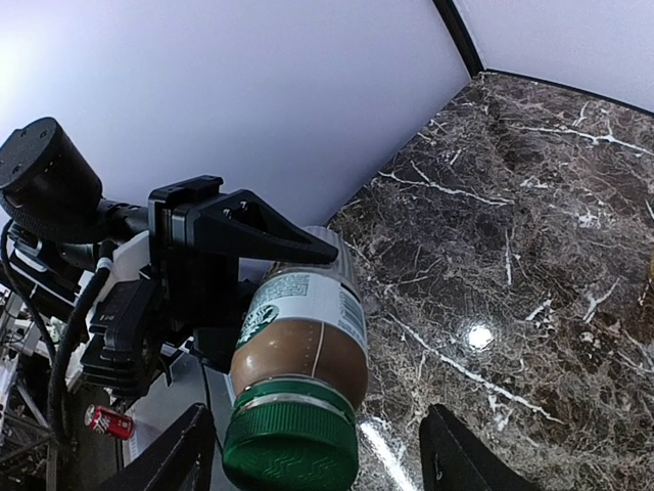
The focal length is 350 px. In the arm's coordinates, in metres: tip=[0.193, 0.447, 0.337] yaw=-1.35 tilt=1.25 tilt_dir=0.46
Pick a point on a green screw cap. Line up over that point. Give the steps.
Green screw cap: at (292, 440)
Spot straight below the gripper: (318, 424)
Error right in the image ~ 0.001 m
Error up in the image ~ -0.006 m
Image right, in the arm's axes = (cos(yaw), sin(yaw)) = (cos(-1.35), sin(-1.35)) = (0.219, -0.976)
Image up, in the arm's axes = (-sin(yaw), cos(yaw)) = (0.976, 0.219)
Move = error right * image right + error up * image up = 0.001 * (0.219, -0.976) + (-0.006) * (0.976, 0.219) = (-0.006, -0.002) m
New position = tip + move = (0.193, 0.447) + (-0.006, -0.002) = (0.187, 0.445) m
Length of the move = sqrt((-0.006)**2 + (-0.002)**2) = 0.006 m
Lined up before moving (within 0.02 m)? 0.006 < 0.02, so yes
